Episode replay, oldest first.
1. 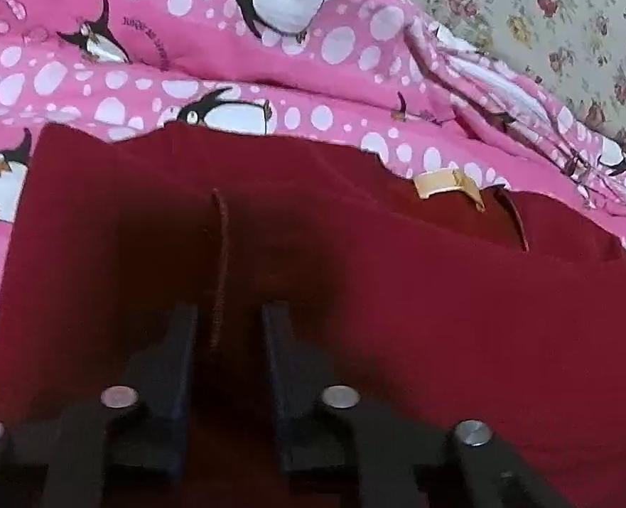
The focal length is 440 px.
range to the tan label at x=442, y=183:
0.240 m
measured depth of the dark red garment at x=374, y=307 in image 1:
0.141 m
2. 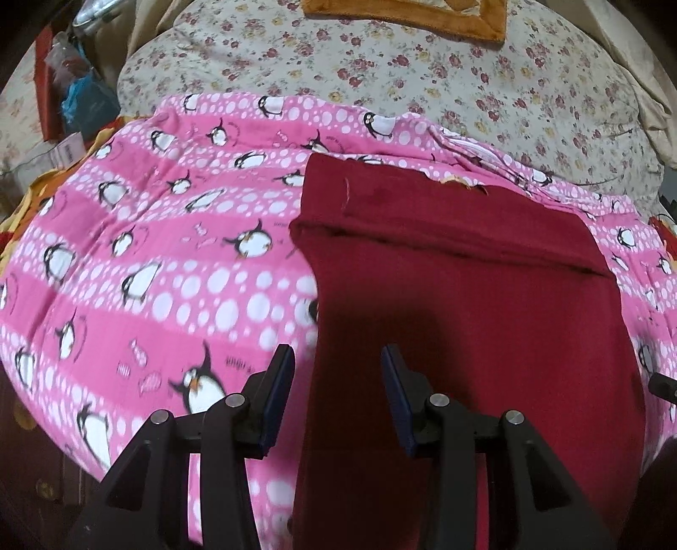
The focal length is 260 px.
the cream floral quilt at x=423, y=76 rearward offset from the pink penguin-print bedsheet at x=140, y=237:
0.095 m
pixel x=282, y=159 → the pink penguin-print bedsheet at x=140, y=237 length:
0.244 m
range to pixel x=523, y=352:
0.151 m
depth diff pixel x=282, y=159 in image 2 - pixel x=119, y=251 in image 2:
0.149 m
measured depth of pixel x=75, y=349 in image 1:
0.103 m
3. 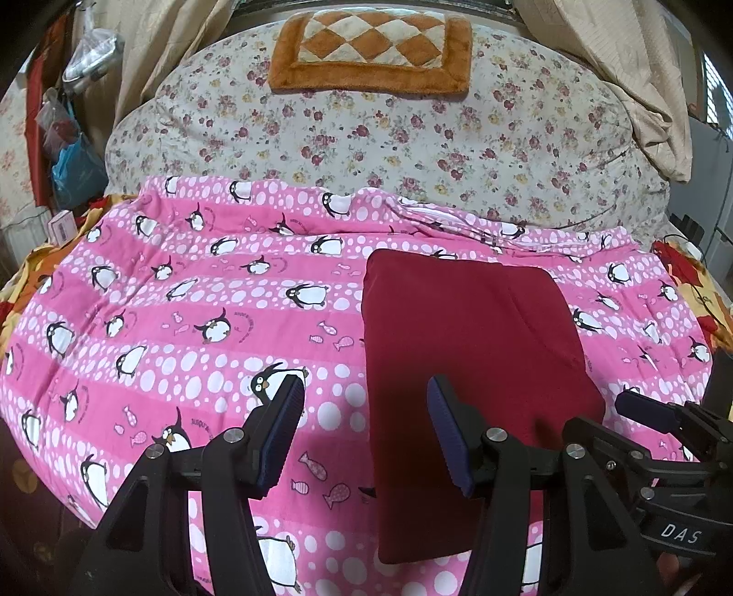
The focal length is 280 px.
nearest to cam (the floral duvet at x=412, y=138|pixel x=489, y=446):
Pixel x=489, y=446
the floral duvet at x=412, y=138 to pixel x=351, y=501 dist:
0.552 m
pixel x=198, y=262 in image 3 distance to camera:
0.406 m
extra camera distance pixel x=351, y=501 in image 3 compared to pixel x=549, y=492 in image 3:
0.104 m
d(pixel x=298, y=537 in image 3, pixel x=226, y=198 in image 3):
0.522 m
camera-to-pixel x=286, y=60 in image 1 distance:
0.228 m
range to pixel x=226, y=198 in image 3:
0.452 m
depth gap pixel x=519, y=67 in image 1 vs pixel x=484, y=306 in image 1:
0.115 m
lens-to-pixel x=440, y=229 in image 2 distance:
0.207 m
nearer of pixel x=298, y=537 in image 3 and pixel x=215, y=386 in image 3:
Pixel x=298, y=537 in image 3
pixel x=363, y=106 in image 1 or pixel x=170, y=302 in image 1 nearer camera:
Pixel x=170, y=302 in image 1
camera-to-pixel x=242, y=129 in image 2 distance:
0.379 m
